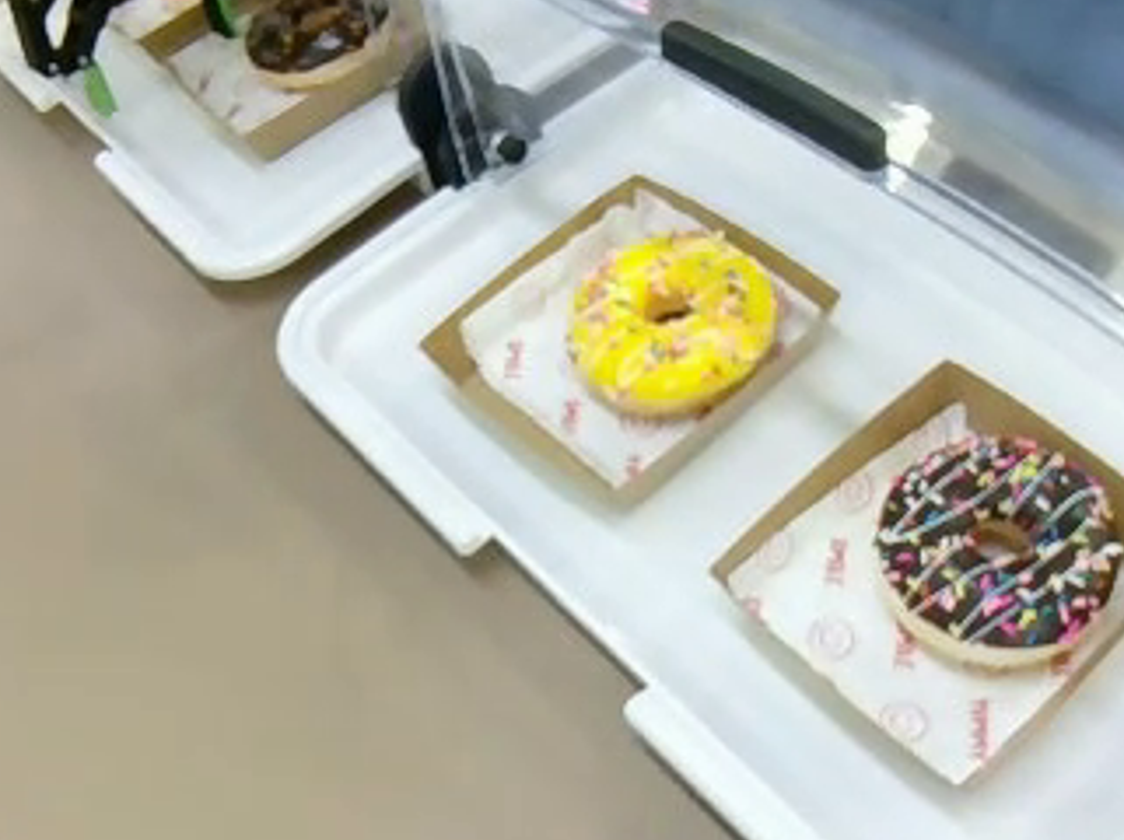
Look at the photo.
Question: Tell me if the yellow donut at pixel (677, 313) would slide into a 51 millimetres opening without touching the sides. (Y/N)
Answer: N

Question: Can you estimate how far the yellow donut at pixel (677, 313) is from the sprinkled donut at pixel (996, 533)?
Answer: Somewhere around 179 millimetres.

